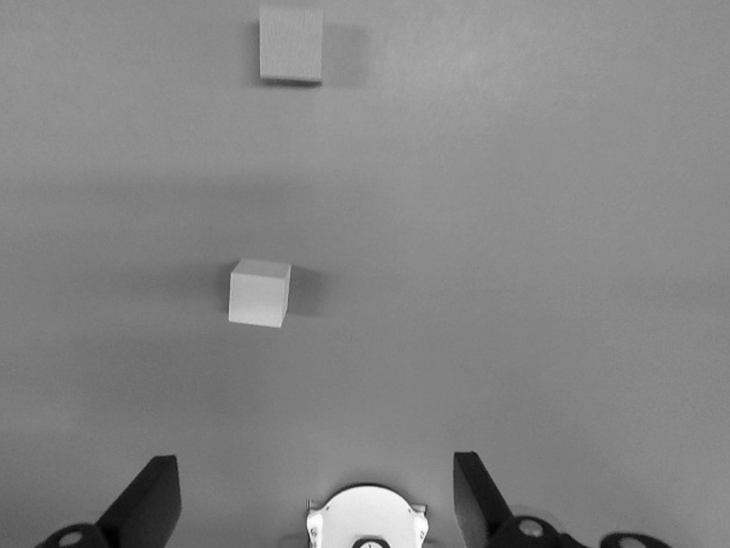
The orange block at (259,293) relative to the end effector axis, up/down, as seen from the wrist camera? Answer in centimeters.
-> Up 1.4 cm
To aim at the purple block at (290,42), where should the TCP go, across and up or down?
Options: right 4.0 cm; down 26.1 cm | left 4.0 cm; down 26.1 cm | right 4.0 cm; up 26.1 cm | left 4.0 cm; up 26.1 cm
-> left 4.0 cm; up 26.1 cm
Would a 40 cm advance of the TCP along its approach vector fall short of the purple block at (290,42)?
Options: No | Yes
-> No
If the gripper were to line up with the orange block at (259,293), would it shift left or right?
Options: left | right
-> left
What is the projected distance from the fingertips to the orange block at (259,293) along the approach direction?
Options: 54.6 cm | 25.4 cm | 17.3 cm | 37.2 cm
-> 37.2 cm
